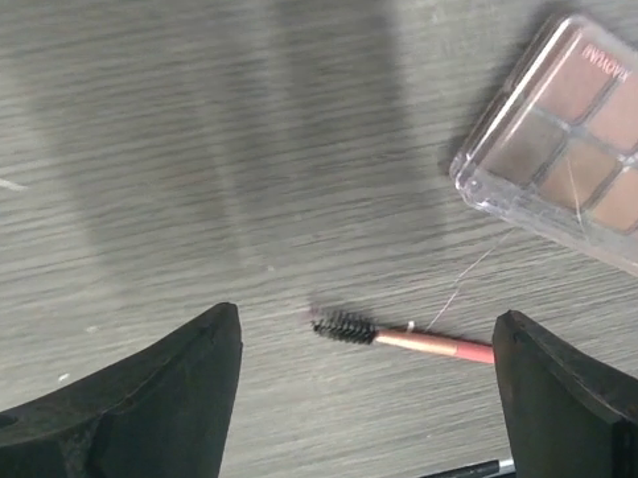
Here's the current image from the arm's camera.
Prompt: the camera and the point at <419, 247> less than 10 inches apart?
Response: Yes

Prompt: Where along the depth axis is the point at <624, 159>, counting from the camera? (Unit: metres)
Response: About 0.149 metres

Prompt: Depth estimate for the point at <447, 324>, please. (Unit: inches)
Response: About 7.5 inches

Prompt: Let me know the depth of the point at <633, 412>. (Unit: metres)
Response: About 0.075 metres

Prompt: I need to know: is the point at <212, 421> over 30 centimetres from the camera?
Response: No

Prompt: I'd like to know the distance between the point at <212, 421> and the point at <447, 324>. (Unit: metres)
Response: About 0.094 metres

